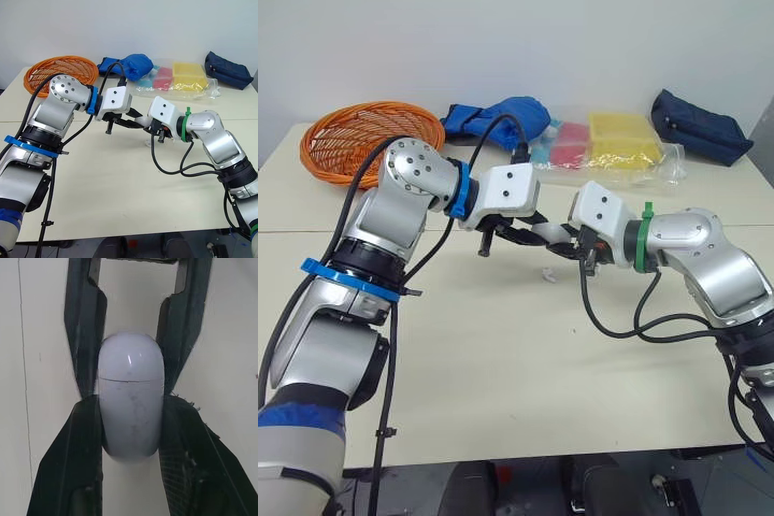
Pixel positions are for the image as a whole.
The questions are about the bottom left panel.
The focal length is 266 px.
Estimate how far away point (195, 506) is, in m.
0.063
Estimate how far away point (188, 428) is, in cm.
7.1
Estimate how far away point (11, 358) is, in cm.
33.8
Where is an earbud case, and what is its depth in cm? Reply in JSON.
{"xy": [130, 396], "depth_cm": 7.7}
